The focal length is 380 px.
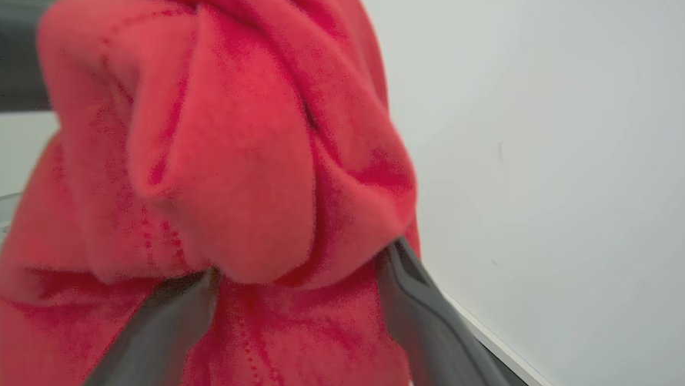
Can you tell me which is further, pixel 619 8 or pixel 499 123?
pixel 499 123

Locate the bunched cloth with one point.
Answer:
(229, 153)

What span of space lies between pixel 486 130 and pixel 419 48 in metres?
0.200

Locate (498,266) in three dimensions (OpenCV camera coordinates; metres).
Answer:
(0.268, 0.127, 0.667)

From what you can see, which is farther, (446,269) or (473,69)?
(446,269)

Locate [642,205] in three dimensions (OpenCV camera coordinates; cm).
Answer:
(36.9, 1.5, 48.4)

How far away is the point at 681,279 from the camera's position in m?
0.465

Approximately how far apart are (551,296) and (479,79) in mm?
360

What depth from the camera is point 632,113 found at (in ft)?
1.554

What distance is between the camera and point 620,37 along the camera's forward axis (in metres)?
0.466

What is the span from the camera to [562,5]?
0.508m

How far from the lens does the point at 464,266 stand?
2.383 ft

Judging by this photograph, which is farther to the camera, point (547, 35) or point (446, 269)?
point (446, 269)

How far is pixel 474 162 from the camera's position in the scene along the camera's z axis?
663 mm

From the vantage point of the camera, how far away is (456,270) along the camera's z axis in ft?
2.439

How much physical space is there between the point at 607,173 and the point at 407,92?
0.367m

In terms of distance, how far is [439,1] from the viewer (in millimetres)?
651

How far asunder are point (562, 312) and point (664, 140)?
0.935 ft
